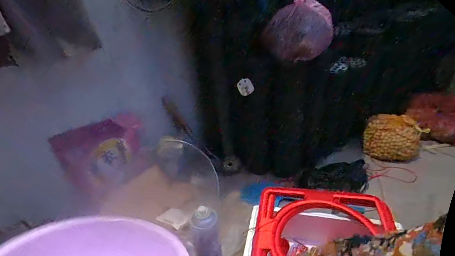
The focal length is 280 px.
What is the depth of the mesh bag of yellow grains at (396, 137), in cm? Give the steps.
Opposite edges: (363, 132), (429, 132)
Physical span ~ 27.0 cm
Span in the image = 429 - 363 = 66 px
Depth = focal length * physical span / span in the image = 280 * 27.0 / 66 = 114.5 cm
